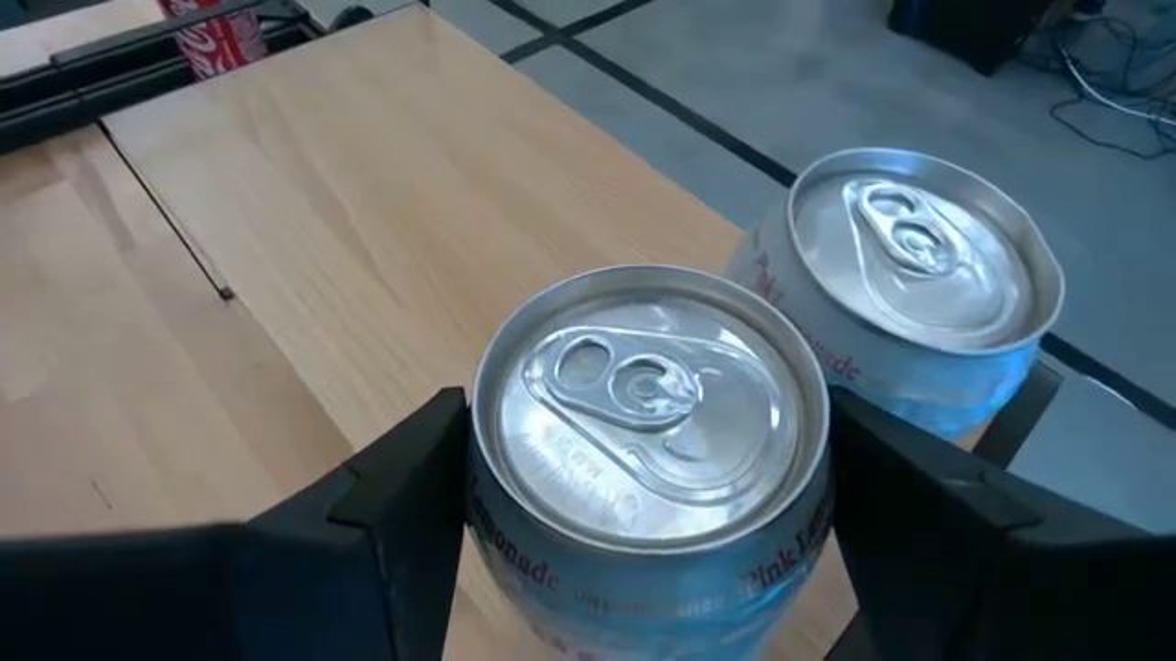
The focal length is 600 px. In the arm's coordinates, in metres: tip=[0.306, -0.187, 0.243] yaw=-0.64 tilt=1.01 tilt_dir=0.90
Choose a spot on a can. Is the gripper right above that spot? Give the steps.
Can: at (651, 496)
Where the gripper would land: (643, 433)
Gap right in the picture ≈ -0.002 m
Gap up in the picture ≈ -0.019 m
Picture right, in the arm's axes = (cos(yaw), sin(yaw)) = (cos(-0.64), sin(-0.64)) = (0.802, -0.597)
Picture up, in the arm's axes = (-sin(yaw), cos(yaw)) = (0.597, 0.802)
Move = gap right × picture right + gap up × picture up = -0.002 × (0.802, -0.597) + (-0.019) × (0.597, 0.802) = (-0.013, -0.014) m
Goal = tip + move = (0.306, -0.187) + (-0.013, -0.014) = (0.293, -0.201) m
Distance to move = √((-0.013)² + (-0.014)²) = 0.019 m
Lined up (within 0.02 m)? 0.019 < 0.02, so yes
